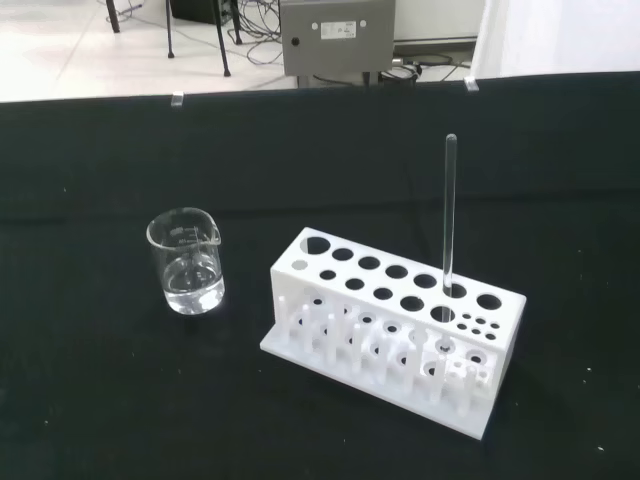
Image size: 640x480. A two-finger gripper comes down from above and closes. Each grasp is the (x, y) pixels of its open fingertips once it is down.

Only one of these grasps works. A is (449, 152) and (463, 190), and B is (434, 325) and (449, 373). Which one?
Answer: A

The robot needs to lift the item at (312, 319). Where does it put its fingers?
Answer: [[431, 180], [440, 159]]

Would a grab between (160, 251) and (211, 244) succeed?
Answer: No

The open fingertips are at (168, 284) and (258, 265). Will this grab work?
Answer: No

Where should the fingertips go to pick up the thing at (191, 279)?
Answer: [[142, 258], [229, 239]]

